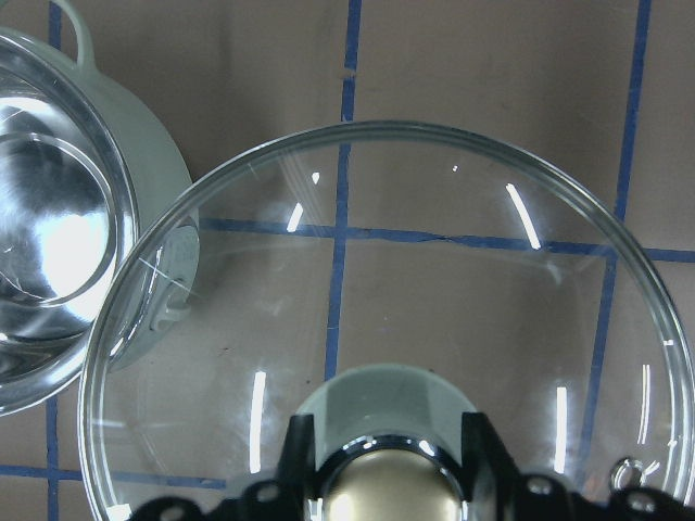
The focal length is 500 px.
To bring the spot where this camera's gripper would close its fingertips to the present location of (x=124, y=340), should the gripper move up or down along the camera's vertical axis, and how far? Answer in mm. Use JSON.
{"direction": "up", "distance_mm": 25}

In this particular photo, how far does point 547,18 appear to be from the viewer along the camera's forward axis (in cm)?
40.7

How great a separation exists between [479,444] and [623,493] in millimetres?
38

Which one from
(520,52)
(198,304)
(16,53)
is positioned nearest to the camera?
(16,53)

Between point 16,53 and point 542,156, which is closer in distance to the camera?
point 16,53

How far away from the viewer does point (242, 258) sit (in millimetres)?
388

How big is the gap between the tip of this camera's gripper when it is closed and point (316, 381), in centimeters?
22.2

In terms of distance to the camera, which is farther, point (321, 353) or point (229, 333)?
point (321, 353)

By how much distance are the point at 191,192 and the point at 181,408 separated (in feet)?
0.745

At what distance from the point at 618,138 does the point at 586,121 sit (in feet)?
0.101

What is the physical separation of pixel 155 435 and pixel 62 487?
5.88 inches

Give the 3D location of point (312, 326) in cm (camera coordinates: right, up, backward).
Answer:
(-3.6, -5.9, -43.2)

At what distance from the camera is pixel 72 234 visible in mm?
387

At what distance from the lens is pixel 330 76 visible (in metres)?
0.412

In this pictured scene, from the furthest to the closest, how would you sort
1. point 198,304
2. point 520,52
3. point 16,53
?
point 520,52 > point 198,304 > point 16,53

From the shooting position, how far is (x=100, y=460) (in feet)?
0.643

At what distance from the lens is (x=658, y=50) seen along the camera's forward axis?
410 mm

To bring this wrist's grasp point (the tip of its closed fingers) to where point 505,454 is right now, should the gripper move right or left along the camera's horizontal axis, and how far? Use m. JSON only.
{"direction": "right", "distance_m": 0.028}

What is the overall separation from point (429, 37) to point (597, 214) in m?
0.270

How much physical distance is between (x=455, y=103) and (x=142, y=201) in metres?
0.257

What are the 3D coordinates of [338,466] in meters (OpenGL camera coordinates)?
(-0.004, -0.056, -0.133)

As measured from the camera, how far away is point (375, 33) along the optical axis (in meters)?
0.408

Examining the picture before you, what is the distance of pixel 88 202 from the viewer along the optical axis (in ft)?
1.259

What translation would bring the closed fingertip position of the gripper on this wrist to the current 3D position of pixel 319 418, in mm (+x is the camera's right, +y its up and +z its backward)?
(-21, 13, 13)

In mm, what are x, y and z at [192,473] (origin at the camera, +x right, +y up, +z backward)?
(-128, -172, -397)

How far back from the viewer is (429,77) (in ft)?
1.353
